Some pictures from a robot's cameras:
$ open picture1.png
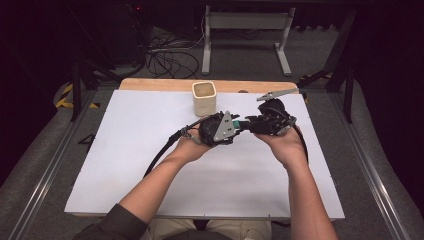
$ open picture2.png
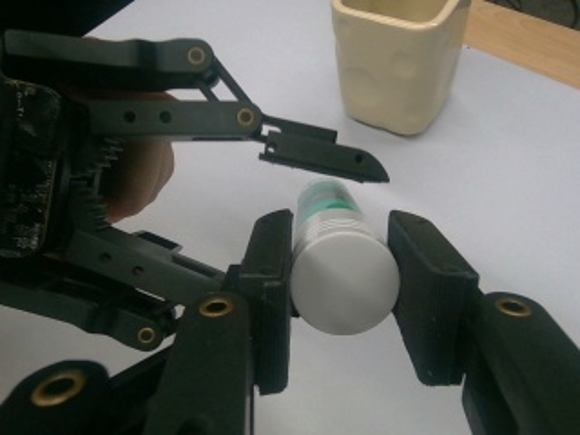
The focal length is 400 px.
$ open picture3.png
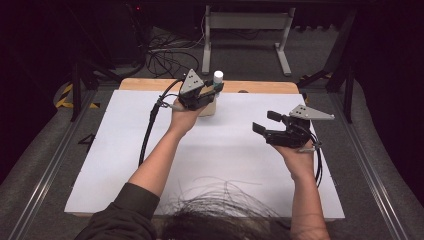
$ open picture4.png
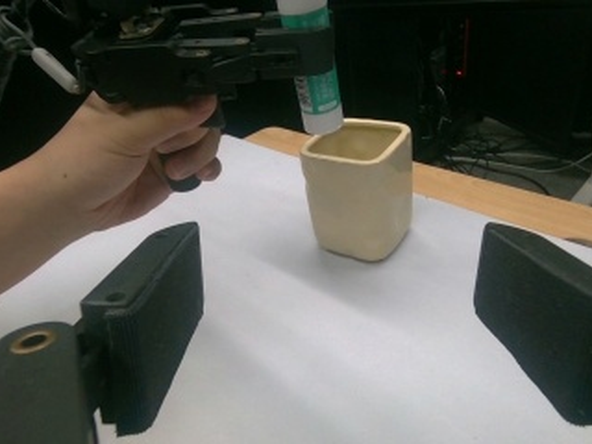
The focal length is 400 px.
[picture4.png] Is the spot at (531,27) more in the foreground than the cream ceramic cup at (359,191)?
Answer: No.
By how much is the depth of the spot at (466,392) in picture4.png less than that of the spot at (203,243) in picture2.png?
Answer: 5 centimeters.
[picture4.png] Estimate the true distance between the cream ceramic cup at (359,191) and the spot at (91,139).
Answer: 20 centimeters.
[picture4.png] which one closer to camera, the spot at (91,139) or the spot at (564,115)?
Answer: The spot at (91,139).
